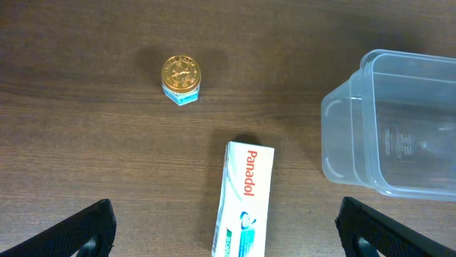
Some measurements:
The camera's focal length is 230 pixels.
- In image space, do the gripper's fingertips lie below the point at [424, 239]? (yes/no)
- no
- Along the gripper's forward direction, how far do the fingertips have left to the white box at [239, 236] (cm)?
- ~8.9 cm
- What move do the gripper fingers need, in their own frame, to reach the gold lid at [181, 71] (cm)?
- left 4.8 cm, up 2.1 cm, forward 16.5 cm
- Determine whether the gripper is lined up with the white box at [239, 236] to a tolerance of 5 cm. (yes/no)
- no
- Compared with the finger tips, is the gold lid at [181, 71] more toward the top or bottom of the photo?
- top
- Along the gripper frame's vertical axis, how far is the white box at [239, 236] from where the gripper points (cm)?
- down 12.5 cm
